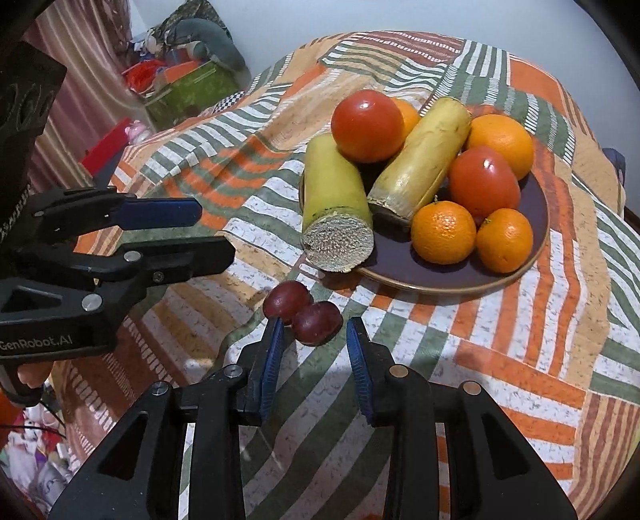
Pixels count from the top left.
Let me know the depth of the brown plate located at (x=400, y=264). Report lengths in inches. Round it. Tell me briefly. -> Along the camera's viewing axis, the brown plate located at (x=400, y=264) is 5 inches out.
Let me know the depth of pixel (x=259, y=101). Report lengths in inches. Round it. Tell me briefly. -> Along the camera's viewing axis, pixel (x=259, y=101) is 13 inches out.
Let me know the depth of pixel (x=329, y=75). Report lengths in inches. Round it. Tell me briefly. -> Along the camera's viewing axis, pixel (x=329, y=75) is 11 inches out.
Let me know the depth of pixel (x=323, y=54). Report lengths in inches. Round it. Tell me briefly. -> Along the camera's viewing axis, pixel (x=323, y=54) is 12 inches out.
Let me know the depth of pixel (x=197, y=168). Report lengths in inches. Round it. Tell me briefly. -> Along the camera's viewing axis, pixel (x=197, y=168) is 9 inches out.
Let me know the depth of pixel (x=275, y=422). Report lengths in inches. Round it. Tell me briefly. -> Along the camera's viewing axis, pixel (x=275, y=422) is 4 inches out.
Can you tell me whether pixel (x=360, y=65) or pixel (x=353, y=293) is closer to the camera? Tell me briefly. -> Out of pixel (x=360, y=65) and pixel (x=353, y=293), closest to the camera is pixel (x=353, y=293).
